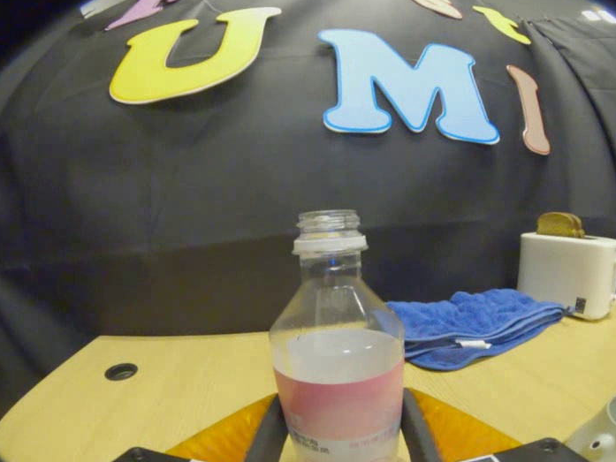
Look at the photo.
1. From the camera, how far is the spot at pixel (x=285, y=111)? I need it in metres. Just the number.
0.436
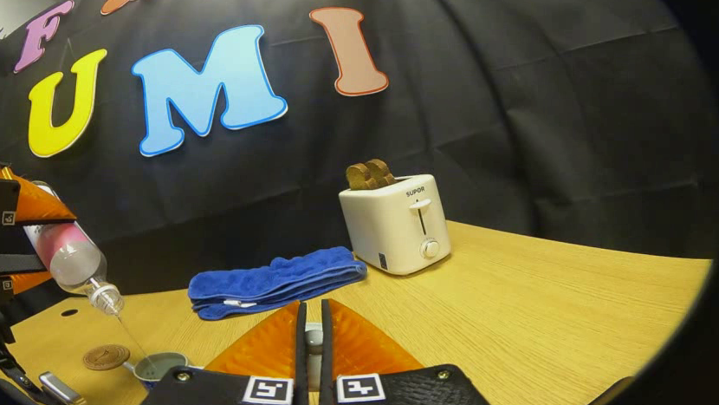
2. From the camera, how far is the white toaster at (x=396, y=222)? I need it in metres. Just the number.
0.424
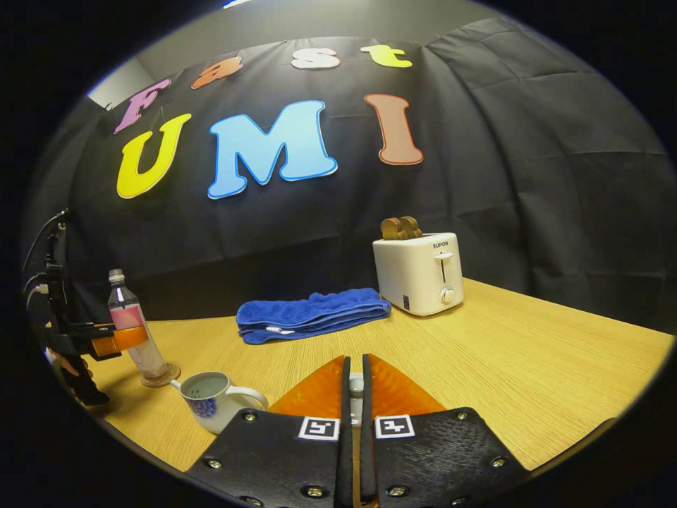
3. From the camera, how far is the spot at pixel (x=217, y=355)? I need it in metres. Just the number.
0.344
